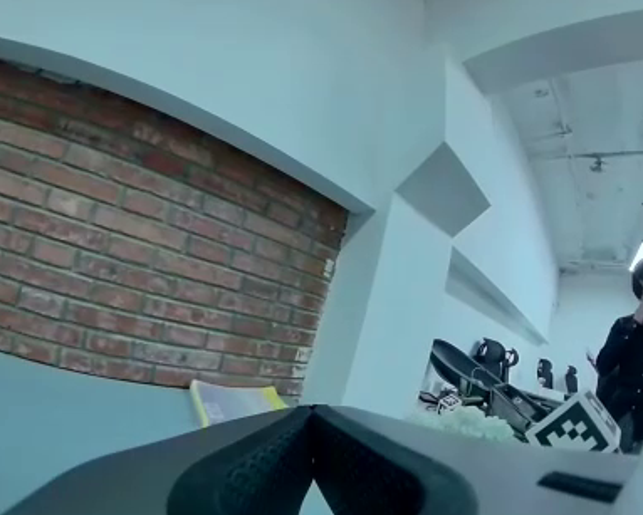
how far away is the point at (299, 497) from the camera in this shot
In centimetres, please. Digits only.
8.1

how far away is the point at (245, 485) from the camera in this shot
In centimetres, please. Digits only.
5.6

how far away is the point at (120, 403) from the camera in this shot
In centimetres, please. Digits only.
39.3

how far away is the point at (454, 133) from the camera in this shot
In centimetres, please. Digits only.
71.1

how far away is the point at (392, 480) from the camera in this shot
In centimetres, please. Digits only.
5.7

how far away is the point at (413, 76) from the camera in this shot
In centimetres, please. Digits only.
85.6

